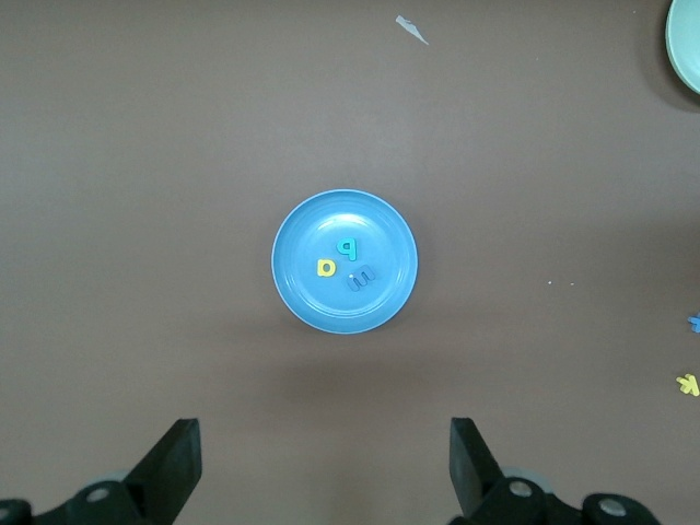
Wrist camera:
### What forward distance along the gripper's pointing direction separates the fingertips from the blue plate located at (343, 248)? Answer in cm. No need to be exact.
43 cm.

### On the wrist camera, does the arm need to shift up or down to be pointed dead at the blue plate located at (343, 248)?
Up.

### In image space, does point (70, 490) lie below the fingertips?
Yes.

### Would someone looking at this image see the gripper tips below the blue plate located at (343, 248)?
Yes.

